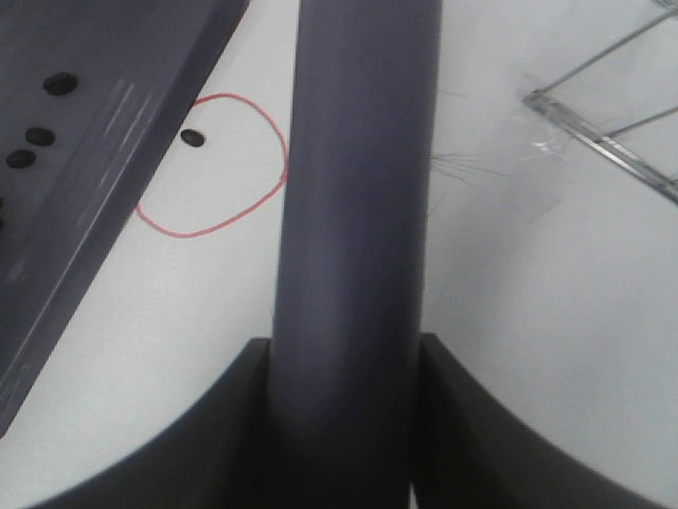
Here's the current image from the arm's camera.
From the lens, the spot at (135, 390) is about 23 cm away.
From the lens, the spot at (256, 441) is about 10 cm away.
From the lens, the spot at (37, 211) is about 23 cm away.
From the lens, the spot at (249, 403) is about 9 cm away.
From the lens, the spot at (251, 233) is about 24 cm away.
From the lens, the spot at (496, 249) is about 25 cm away.
